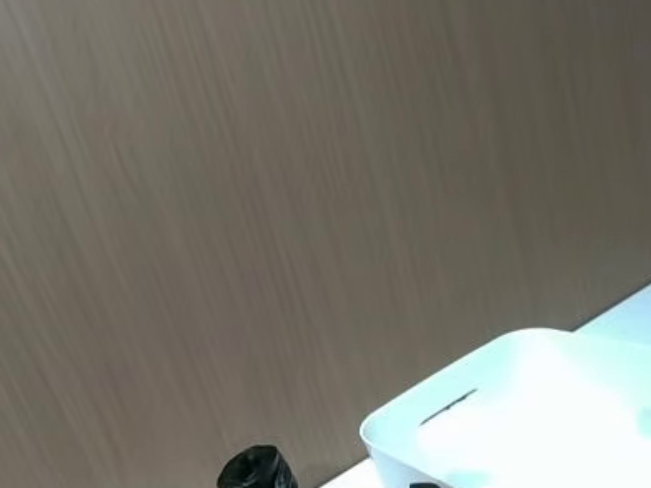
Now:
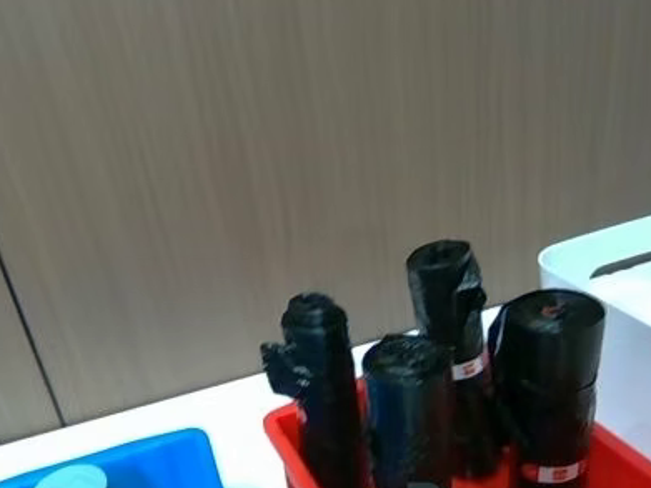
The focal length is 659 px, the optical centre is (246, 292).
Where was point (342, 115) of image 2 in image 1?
[146, 322]
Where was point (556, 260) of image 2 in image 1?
[380, 427]
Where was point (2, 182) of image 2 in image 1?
out of view
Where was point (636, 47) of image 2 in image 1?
[407, 204]
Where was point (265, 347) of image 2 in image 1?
out of view
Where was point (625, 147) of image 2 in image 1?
[425, 291]
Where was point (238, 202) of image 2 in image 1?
[56, 431]
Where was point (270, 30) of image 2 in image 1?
[53, 258]
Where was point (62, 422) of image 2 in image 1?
out of view
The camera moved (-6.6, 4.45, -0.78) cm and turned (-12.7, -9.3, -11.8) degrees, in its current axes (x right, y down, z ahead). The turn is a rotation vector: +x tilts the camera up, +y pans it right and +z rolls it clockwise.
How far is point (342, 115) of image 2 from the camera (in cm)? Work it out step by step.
Match in image 1: (146, 322)
Lens distortion: small
Corrected for the turn = (146, 322) rotated by (12.7, 9.3, 11.8) degrees = (264, 166)
Parallax in x = 264 - 342 = -78 px
Pixels from centre = 264 - 246 = 18 px
Depth = (focal length · move right - pixels from centre · move ahead) / parallax = (659 · (-6.6) - 18 · (-0.78)) / (-78) = (-4349.4 - (-14.04)) / (-78) = -4335.36 / (-78) = 55.6 cm
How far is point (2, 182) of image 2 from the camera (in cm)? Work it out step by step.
Match in image 1: out of view, so can't triangulate
Estimated depth ≈ 51.2 cm
